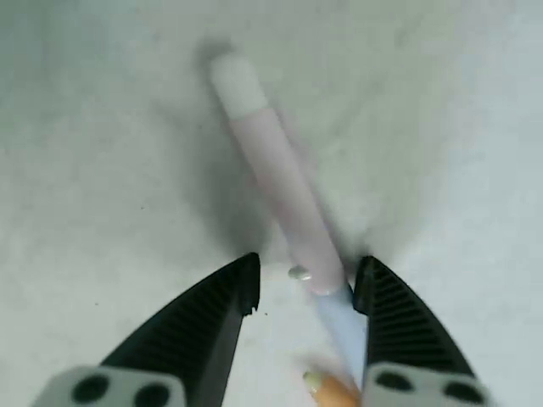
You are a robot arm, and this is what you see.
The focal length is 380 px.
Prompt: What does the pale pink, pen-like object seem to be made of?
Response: It seems to be made of plastic.

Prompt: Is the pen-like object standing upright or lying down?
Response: It is lying down on the pale surface.

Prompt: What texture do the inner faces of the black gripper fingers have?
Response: They have a ribbed texture with rows of parallel ridges.

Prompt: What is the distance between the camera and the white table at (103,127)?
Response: ~119 mm

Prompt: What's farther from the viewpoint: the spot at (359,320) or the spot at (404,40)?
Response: The spot at (359,320)

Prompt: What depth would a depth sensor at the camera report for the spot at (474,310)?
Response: ~155 mm

